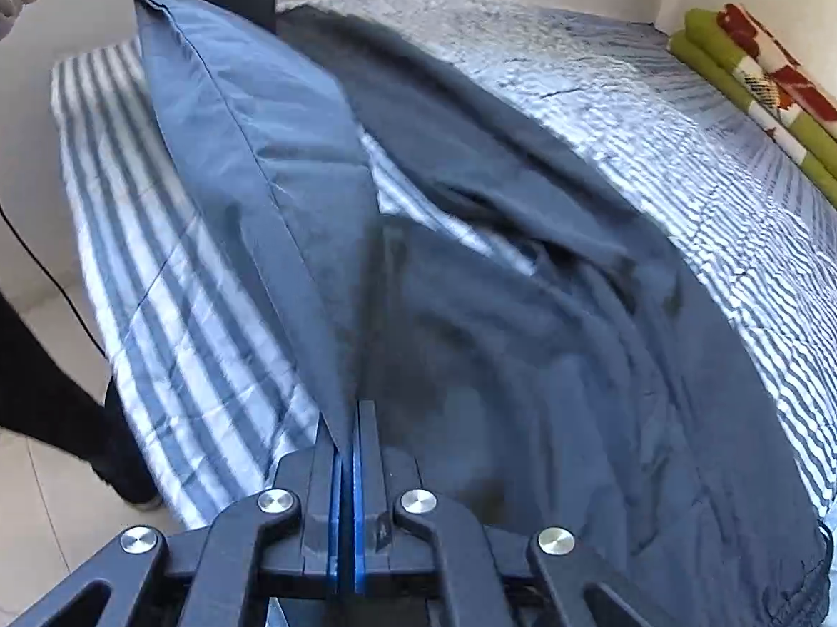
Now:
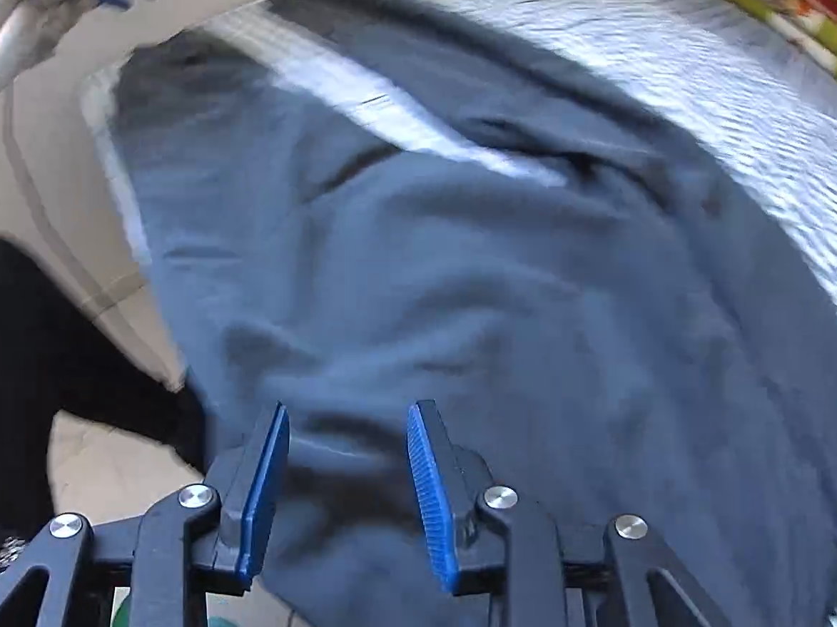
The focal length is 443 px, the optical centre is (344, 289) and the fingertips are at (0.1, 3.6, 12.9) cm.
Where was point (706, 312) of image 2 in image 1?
[657, 417]
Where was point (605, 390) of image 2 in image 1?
[557, 482]
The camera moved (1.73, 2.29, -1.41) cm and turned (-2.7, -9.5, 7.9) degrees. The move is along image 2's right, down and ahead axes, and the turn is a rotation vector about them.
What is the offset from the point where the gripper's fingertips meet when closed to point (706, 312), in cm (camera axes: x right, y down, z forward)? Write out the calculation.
In image 1: (657, 417)
Lens distortion: too large to triangulate
Estimated depth: about 17.8 cm
Right of the camera: about 19.4 cm
Down from the camera: about 1.2 cm
From the fingertips = (right, down, depth) - fingertips = (19.4, 1.2, 17.8) - (0.1, 3.6, 12.9) = (19.3, -2.4, 4.9) cm
Between the fingers? no
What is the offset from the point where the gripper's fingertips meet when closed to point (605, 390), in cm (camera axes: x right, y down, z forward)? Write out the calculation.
In image 1: (557, 482)
Lens distortion: large, but it mostly cancels out here
Corrected for the turn = (557, 482) rotated by (2.7, 9.5, -7.9) degrees = (677, 438)
Disparity in x = 677 - 605 = 72 px
Pixels from centre = 677 - 344 = 333 px
Depth = (focal length * move right - pixels from centre * move ahead) / disparity = (443 * 1.73 - 333 * (-1.41)) / 72 = (766.39 - (-469.53)) / 72 = 1235.92 / 72 = 17.2 cm
Right of the camera: about 11.9 cm
Down from the camera: about 4.6 cm
From the fingertips = (right, down, depth) - fingertips = (11.9, 4.6, 17.2) - (0.1, 3.6, 12.9) = (11.8, 1.0, 4.3) cm
Between the fingers? no
